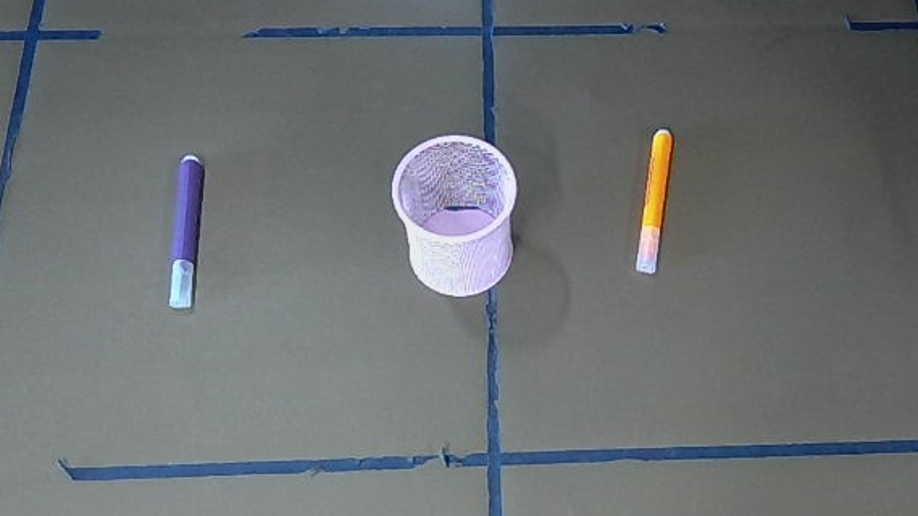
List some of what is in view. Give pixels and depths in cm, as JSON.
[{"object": "orange highlighter pen", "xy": [660, 150], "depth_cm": 94.5}, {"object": "pink mesh pen holder", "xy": [454, 194], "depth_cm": 91.1}]
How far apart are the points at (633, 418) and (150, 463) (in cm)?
35.9
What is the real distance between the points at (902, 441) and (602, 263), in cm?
27.2
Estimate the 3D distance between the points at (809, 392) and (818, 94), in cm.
28.3
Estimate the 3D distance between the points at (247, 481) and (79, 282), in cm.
21.8
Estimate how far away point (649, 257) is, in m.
0.91
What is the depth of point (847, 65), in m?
1.00
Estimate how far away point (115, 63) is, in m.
0.96
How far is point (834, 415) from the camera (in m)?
0.86
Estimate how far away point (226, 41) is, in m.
0.98
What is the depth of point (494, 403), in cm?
85.0
